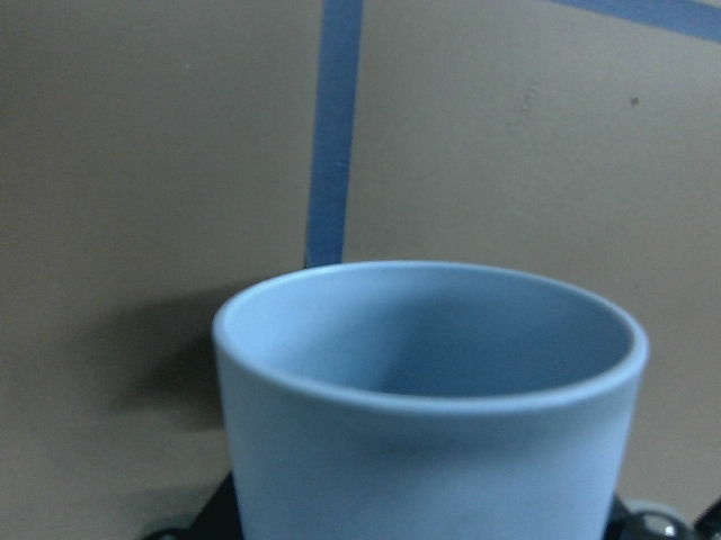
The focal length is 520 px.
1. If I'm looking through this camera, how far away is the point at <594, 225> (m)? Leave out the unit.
0.165
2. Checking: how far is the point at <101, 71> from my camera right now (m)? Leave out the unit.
0.115
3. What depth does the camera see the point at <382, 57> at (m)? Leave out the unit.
0.134
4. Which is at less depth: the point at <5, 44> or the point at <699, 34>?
point at <5, 44>
